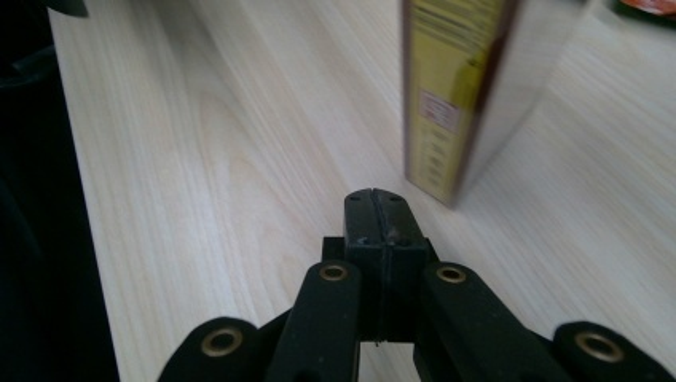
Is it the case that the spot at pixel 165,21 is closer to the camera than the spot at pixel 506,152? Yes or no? no
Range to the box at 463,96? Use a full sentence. From where the picture was taken, the box at 463,96 is about 7.5 centimetres away.
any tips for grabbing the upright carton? Open the jaws first, then grip gently across its narrow side.
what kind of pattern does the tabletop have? It has a pale wood-grain pattern with long streaks.
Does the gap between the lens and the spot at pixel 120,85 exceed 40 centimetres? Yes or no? no
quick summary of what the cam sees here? A black gripper with its jaws closed is over a light wooden table, with a yellow-sided box standing just ahead and part of a red and green item at the top right corner.
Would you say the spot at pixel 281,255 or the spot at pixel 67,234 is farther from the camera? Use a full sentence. Of the spot at pixel 281,255 and the spot at pixel 67,234, the one sitting further away is the spot at pixel 67,234.
